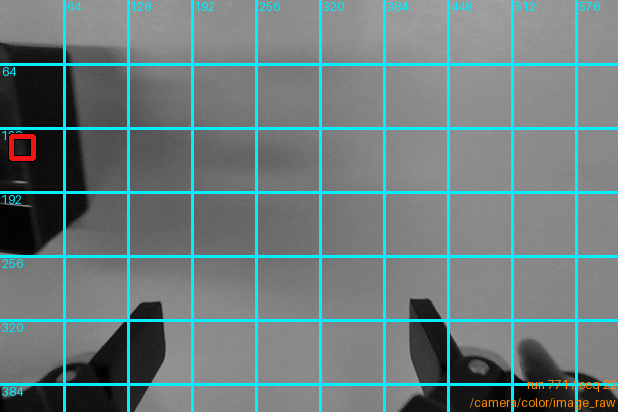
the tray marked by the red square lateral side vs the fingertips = Left.
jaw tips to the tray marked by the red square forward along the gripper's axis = 27.9 centimeters.
